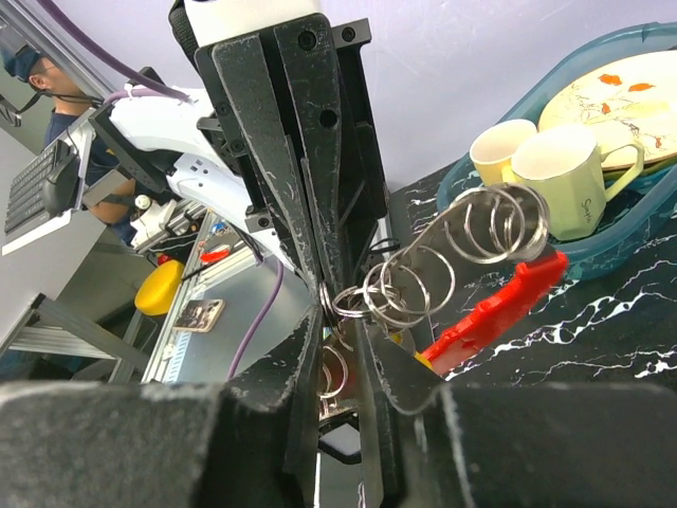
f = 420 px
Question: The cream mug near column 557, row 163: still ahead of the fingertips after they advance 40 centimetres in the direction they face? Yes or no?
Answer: No

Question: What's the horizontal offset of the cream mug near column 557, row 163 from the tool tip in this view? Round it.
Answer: 0.22 metres to the right

